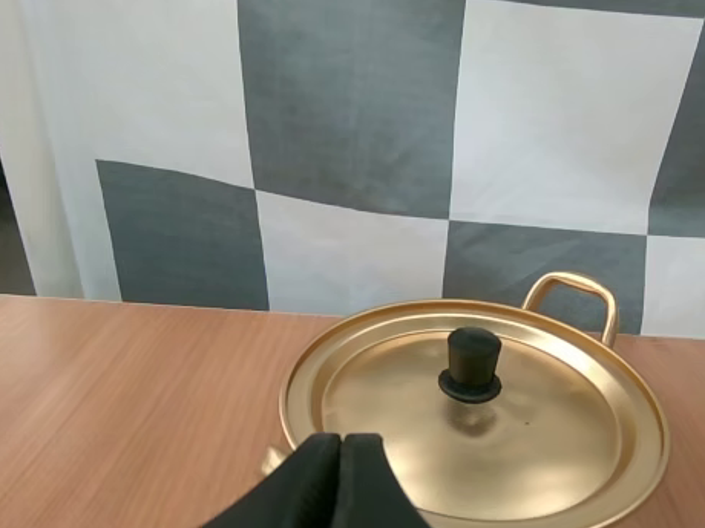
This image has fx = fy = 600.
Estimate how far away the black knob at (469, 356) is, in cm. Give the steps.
Real size ≈ 3.2 cm
Endpoints: (469, 328), (469, 401)
Size in pixels = 401 − 328 = 73 px
Depth = focal length × real size ÷ size in pixels = 600 × 3.2 ÷ 73 = 26.3 cm
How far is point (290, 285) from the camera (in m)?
0.51
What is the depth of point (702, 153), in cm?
43.2
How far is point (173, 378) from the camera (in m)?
0.38
